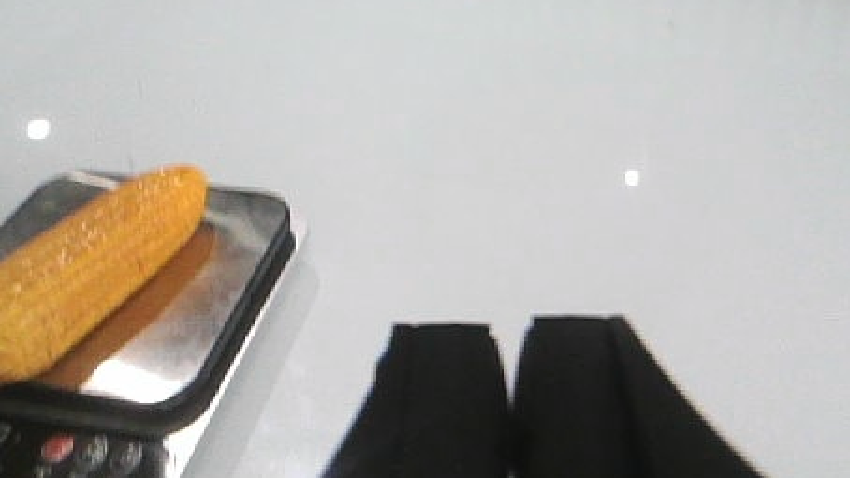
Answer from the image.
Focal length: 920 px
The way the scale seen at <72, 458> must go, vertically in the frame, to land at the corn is up.
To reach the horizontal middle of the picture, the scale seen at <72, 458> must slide right.
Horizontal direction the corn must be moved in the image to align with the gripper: right.
